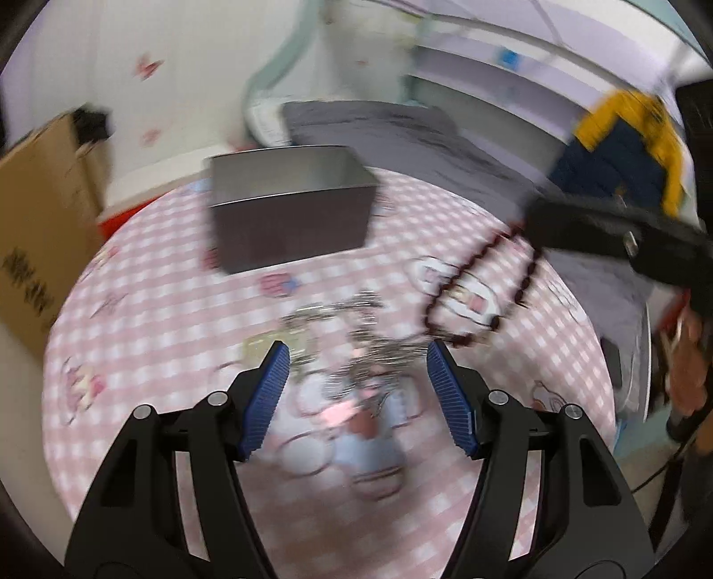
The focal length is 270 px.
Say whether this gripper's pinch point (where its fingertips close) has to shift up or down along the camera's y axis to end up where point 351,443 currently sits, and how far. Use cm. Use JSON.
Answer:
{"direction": "down", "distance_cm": 6.3}

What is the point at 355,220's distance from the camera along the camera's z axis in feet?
0.764

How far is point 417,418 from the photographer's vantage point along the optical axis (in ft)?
0.505

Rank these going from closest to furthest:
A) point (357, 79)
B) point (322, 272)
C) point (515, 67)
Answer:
1. point (322, 272)
2. point (515, 67)
3. point (357, 79)

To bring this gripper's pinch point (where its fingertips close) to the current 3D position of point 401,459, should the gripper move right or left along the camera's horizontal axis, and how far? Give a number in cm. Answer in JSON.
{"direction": "right", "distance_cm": 2.5}

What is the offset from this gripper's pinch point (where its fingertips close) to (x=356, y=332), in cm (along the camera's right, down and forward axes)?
(-0.1, 0.7, 6.3)

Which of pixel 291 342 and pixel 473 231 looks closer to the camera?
pixel 291 342

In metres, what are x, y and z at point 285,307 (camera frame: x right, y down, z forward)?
(-0.054, 0.025, 0.198)

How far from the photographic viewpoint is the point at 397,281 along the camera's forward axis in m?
0.238

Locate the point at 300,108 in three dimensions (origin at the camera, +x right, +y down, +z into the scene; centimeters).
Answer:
(-26.6, -75.3, 106.7)

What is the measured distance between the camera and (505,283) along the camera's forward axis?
26.2 cm

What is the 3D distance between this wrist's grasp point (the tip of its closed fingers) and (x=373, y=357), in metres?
0.056

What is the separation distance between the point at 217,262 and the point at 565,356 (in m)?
0.334

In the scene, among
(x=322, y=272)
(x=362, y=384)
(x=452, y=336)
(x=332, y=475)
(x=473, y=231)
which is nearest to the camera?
(x=332, y=475)

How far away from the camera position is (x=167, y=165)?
95.7 cm

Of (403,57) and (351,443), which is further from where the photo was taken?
(403,57)

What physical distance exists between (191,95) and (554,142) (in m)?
1.839

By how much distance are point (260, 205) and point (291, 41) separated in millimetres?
1394

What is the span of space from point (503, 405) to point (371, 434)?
10.0 cm

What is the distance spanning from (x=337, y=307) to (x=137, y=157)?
1.354 metres

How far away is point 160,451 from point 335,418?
4.40 inches

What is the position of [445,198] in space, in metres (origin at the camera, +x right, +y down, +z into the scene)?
(0.125, -0.109, 0.373)

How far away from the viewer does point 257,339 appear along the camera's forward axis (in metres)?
0.175

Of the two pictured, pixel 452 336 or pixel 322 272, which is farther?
pixel 322 272

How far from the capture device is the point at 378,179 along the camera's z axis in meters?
0.225

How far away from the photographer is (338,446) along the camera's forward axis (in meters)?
0.135

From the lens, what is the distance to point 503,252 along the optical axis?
0.994 ft
